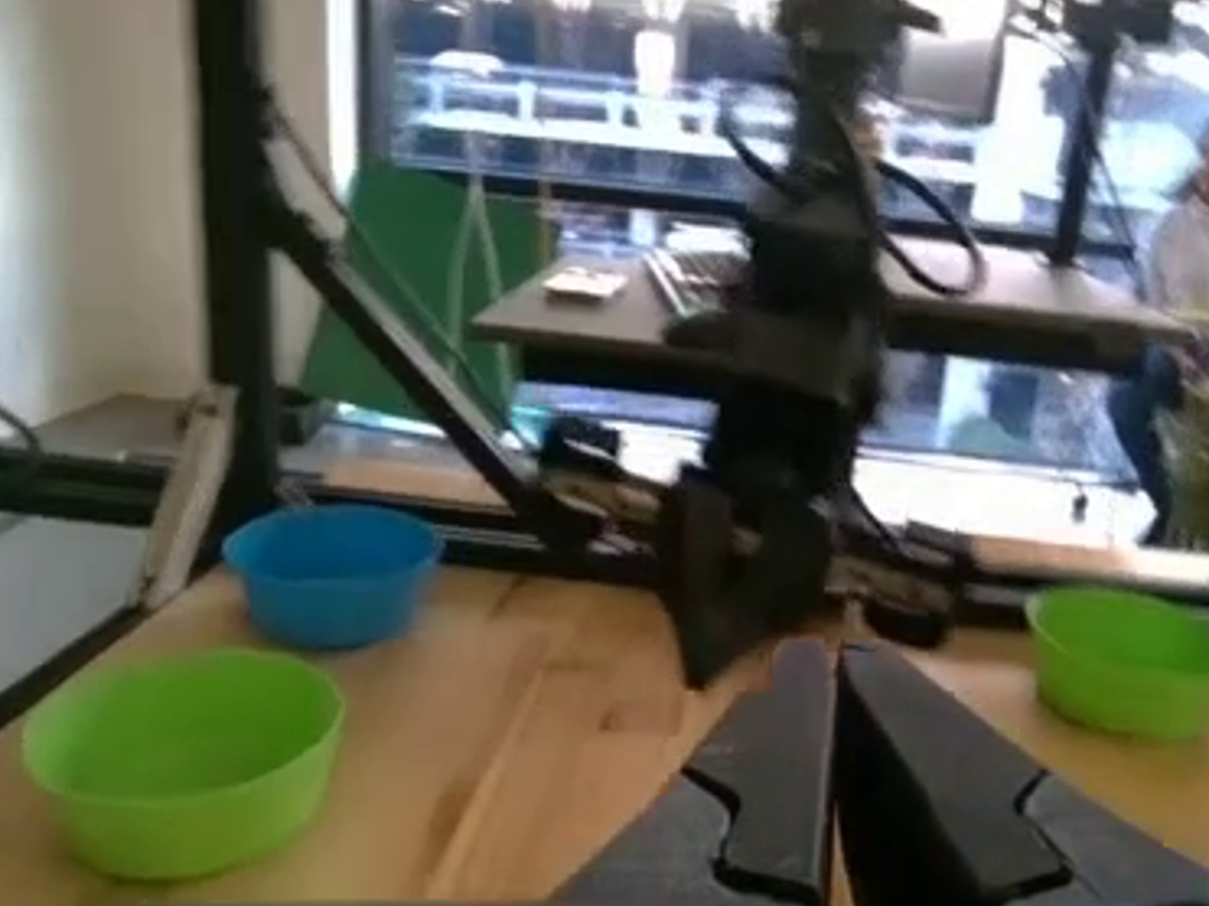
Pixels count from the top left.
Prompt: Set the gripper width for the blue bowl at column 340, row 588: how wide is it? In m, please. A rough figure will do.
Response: 0.10m, roughly.

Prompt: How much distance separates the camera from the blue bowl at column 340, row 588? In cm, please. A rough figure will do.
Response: Roughly 58cm.

